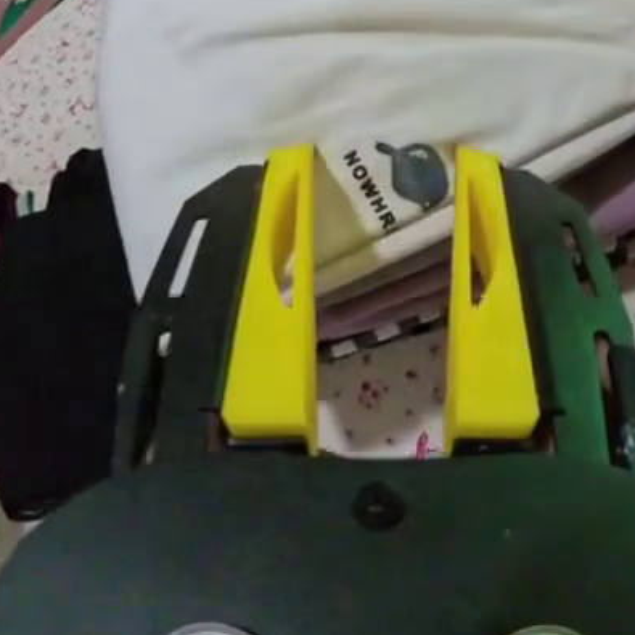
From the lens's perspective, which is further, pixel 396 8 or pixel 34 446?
pixel 34 446

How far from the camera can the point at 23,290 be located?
32.5 cm

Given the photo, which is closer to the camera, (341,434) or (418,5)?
(418,5)

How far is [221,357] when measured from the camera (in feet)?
0.262

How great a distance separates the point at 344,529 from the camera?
0.056 m

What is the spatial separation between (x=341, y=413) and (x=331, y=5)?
0.768 ft

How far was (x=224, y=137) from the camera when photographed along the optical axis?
0.181 m

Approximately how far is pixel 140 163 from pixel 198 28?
0.256ft

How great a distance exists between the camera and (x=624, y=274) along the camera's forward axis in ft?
0.777

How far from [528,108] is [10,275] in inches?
15.29

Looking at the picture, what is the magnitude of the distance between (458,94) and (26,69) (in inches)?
23.68

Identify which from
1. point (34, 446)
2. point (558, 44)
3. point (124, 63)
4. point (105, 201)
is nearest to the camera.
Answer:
point (558, 44)

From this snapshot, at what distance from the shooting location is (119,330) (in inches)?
11.61

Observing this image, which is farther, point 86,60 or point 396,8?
point 86,60

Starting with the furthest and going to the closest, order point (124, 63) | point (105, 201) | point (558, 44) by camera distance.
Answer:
point (105, 201) → point (124, 63) → point (558, 44)

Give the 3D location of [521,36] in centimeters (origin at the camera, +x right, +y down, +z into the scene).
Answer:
(9.1, -12.0, 15.8)

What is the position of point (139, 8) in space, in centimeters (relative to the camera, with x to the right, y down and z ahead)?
(-11.5, -17.2, 21.6)

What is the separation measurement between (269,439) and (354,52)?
170mm

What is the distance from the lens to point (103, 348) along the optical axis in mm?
296

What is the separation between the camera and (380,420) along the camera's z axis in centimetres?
28.1

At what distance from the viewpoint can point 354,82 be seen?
0.173 meters

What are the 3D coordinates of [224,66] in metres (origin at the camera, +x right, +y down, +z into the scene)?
(-0.047, -0.113, 0.186)

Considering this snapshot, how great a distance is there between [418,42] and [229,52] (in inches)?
3.60
